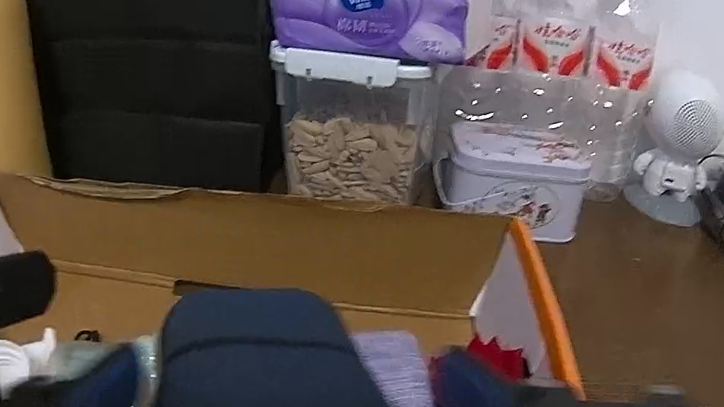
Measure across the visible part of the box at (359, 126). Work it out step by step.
Actual span ≈ 11.2 cm
Opposite edges: (281, 118), (433, 135)
Span in pixels = sqrt((433 - 281)^2 + (135 - 118)^2) = 153 px
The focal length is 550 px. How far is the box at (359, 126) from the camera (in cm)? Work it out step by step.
Depth = focal length * actual span / span in pixels = 550 * 11.2 / 153 = 40.3 cm
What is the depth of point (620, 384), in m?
0.26
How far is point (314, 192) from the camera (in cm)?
42.1
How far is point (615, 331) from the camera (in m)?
0.30
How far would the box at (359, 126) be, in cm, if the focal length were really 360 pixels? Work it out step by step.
Depth = focal length * actual span / span in pixels = 360 * 11.2 / 153 = 26.4 cm
